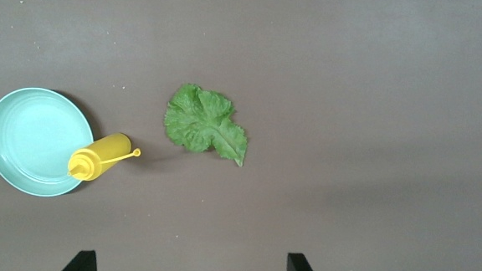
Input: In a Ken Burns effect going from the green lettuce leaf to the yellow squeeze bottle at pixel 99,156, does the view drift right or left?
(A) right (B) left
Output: (B) left
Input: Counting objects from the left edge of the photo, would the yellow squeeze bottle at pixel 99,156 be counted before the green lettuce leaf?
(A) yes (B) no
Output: (A) yes
